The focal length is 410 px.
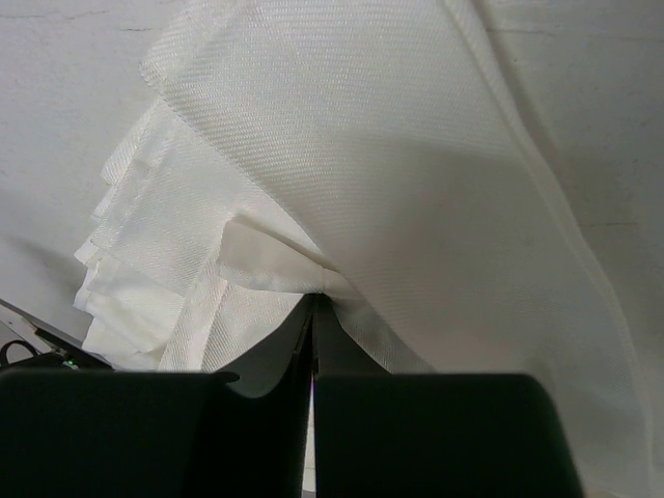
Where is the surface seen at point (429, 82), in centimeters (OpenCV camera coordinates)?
(1.9, -3.4, 7.8)

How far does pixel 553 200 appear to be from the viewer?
81 mm

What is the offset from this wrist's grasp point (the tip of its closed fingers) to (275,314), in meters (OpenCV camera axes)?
(-0.015, 0.005, 0.001)

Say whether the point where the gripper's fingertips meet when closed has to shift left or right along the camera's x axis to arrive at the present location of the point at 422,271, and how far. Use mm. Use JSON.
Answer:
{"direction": "right", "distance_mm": 30}

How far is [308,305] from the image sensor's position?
0.424 ft

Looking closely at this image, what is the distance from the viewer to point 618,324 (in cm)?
9.6

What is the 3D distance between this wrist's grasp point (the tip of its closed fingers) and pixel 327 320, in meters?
0.04

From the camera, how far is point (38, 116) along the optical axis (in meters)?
0.15

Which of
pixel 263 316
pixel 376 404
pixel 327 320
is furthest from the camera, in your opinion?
pixel 263 316

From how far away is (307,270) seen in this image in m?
0.13

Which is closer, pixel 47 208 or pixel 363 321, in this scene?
pixel 363 321

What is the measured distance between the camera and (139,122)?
12.4 centimetres

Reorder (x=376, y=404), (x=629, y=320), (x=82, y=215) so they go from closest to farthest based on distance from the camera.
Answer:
(x=376, y=404) < (x=629, y=320) < (x=82, y=215)

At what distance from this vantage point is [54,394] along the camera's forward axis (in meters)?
0.03

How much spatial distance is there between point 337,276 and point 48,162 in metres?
0.14

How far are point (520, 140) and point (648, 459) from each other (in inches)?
4.64

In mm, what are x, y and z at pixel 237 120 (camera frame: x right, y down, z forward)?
(-24, -33, 100)

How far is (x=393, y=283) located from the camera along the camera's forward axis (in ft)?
0.38

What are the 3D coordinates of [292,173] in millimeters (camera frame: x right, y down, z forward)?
(-10, -21, 104)

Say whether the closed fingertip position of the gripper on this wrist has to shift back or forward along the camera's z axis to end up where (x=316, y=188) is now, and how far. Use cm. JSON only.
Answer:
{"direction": "back", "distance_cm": 4.5}

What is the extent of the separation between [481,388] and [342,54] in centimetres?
7.1

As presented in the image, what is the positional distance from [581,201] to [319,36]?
60 mm

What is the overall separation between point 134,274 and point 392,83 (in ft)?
0.55

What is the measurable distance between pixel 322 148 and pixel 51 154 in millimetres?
131

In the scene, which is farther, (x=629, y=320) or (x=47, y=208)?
(x=47, y=208)

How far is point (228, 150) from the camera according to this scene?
0.345 ft

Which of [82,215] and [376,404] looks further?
[82,215]
